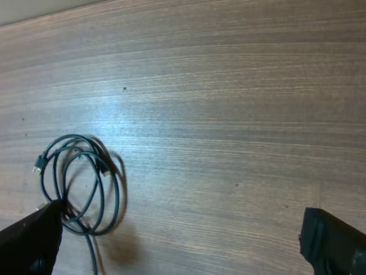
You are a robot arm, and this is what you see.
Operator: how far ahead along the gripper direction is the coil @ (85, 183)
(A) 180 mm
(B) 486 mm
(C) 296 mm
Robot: C
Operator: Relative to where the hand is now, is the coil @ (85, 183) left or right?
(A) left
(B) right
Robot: A
